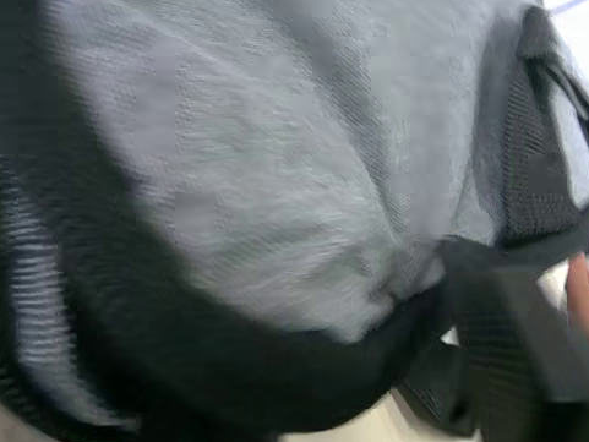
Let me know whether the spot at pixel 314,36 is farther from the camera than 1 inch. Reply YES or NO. YES
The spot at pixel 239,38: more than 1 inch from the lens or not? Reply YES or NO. YES
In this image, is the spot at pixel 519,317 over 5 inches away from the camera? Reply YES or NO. NO
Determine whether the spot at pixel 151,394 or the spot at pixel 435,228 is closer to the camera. The spot at pixel 151,394
